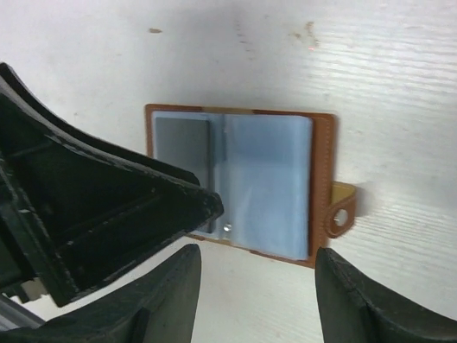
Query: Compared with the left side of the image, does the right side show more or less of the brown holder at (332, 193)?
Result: more
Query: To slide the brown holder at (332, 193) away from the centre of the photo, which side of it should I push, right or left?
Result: left
